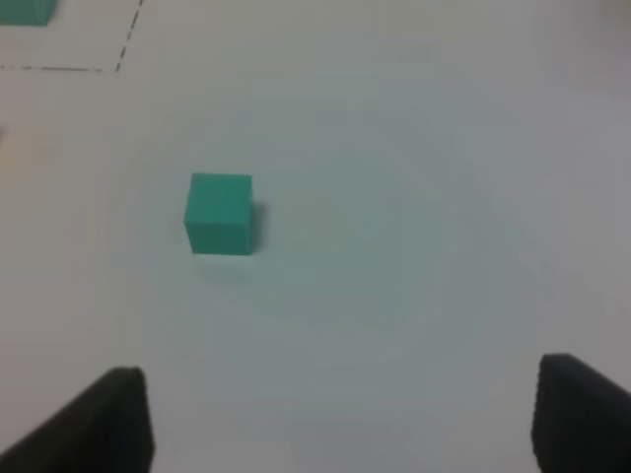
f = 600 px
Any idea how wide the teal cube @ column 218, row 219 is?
About 0.041 m
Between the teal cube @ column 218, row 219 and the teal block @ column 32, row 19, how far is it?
About 0.298 m
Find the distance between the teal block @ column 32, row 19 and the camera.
About 0.525 m
